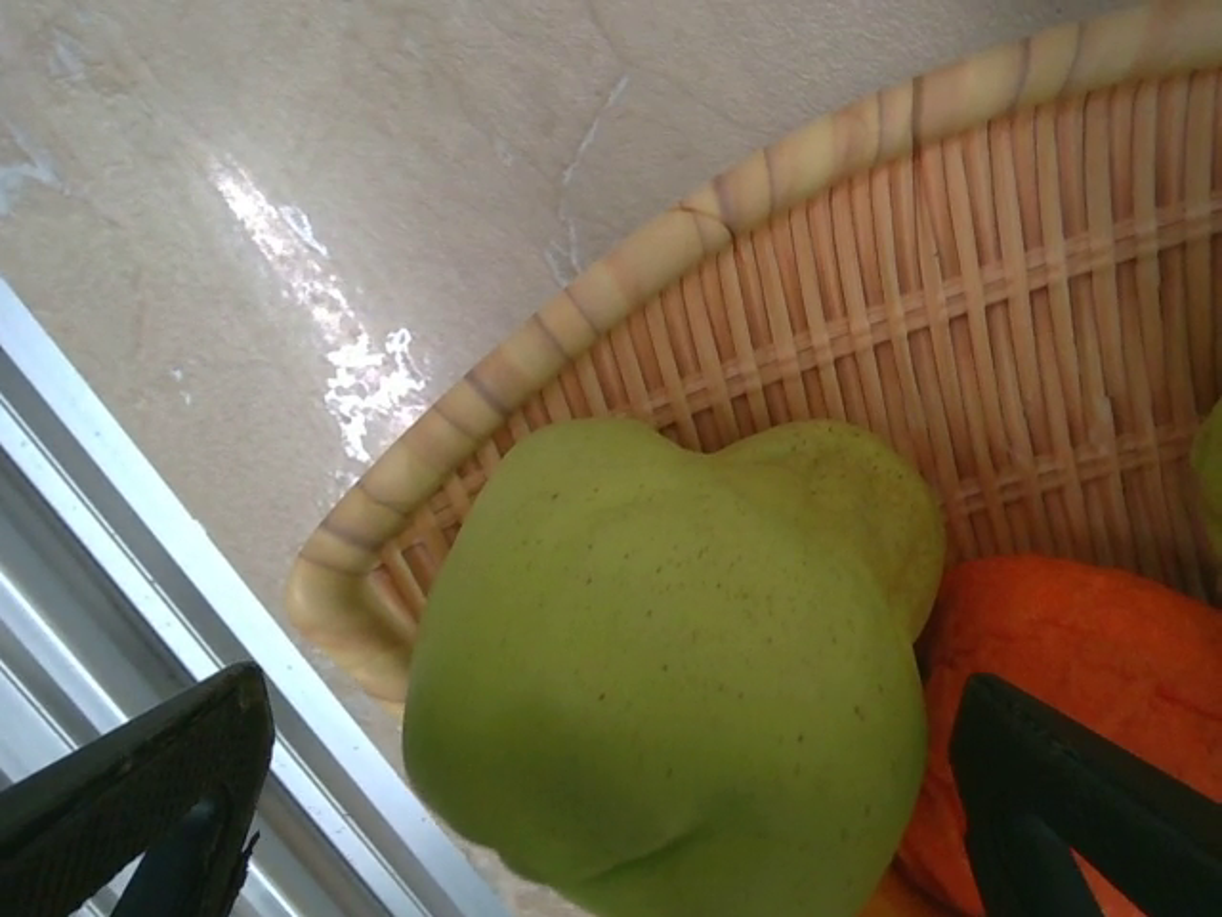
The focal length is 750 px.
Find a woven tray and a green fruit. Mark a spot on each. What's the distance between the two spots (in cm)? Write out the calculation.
Woven tray: pixel (917, 270), depth ≈ 12.3 cm
Green fruit: pixel (671, 667), depth ≈ 7.2 cm
Gap across the image ≈ 6.8 cm
Depth gap = 12.3 - 7.2 = 5.1 cm
Straight-line distance = √(gap across the image² + depth gap²) = √(6.8² + 5.1²) = 8.5 cm
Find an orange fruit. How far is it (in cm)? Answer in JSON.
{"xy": [1081, 633], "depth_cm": 10.2}
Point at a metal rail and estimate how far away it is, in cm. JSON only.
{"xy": [113, 574], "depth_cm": 17.6}
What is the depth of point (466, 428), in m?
0.116
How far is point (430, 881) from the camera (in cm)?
18.5
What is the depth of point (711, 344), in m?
0.124
